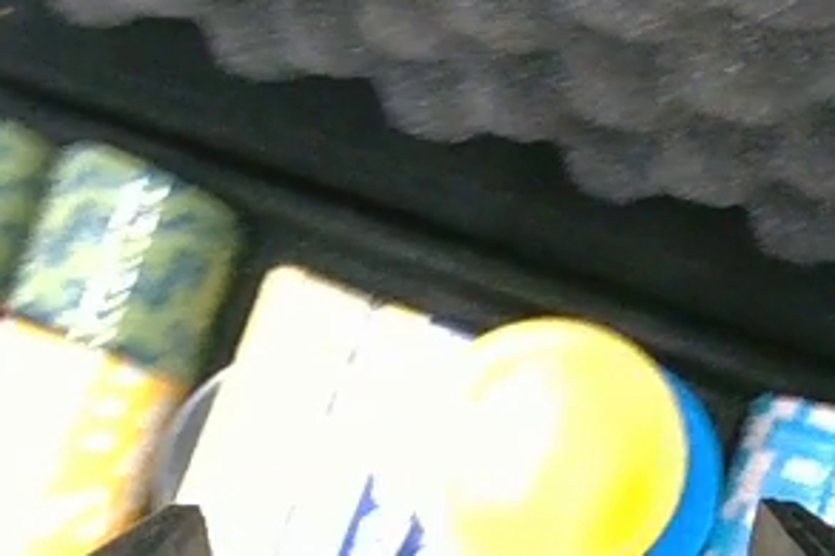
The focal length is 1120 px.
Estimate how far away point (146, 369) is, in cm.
21.0
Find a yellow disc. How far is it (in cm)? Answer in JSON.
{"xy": [559, 434], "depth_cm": 20.0}
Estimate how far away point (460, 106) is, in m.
0.196
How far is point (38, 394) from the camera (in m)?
0.205
